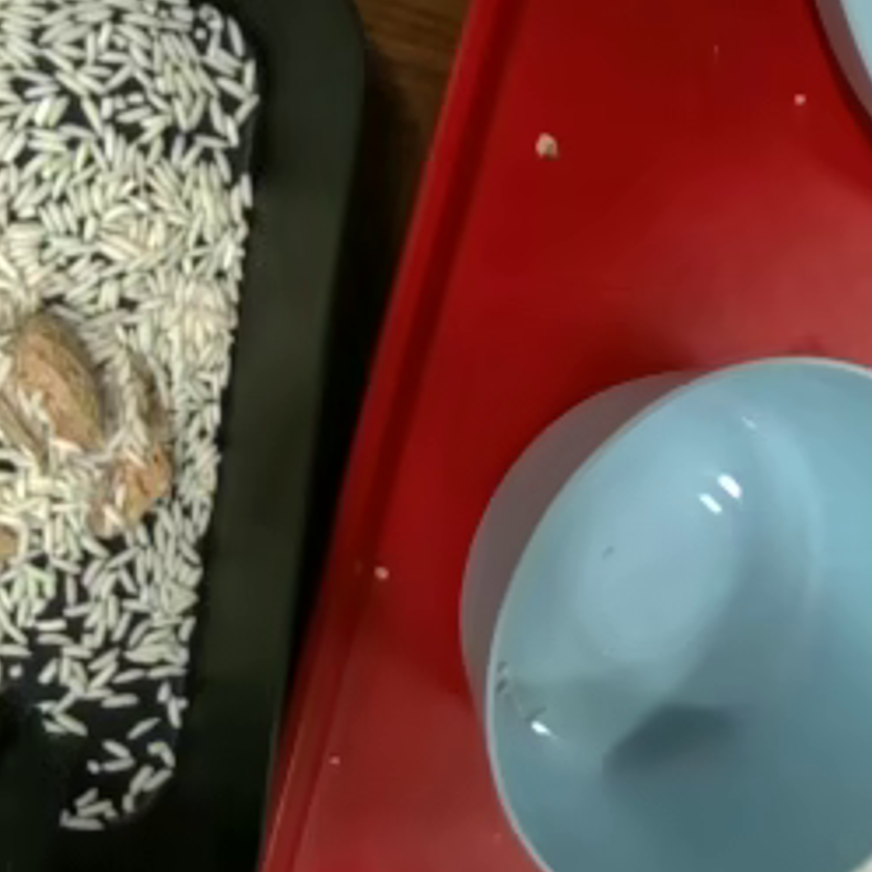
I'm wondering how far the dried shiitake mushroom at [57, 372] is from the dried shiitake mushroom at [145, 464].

26 mm

